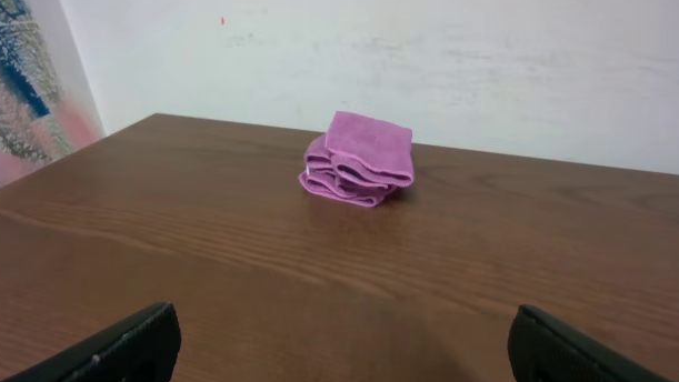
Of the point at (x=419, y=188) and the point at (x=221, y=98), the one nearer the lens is the point at (x=419, y=188).
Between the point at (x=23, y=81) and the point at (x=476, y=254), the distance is 84.1 centimetres.
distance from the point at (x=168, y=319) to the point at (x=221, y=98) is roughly 68.5 centimetres
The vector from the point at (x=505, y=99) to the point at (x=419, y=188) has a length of 22.5 centimetres.
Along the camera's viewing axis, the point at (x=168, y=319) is 9.1 centimetres out.
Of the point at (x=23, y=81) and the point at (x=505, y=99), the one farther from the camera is the point at (x=23, y=81).
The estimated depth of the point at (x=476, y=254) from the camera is 37.4 centimetres.
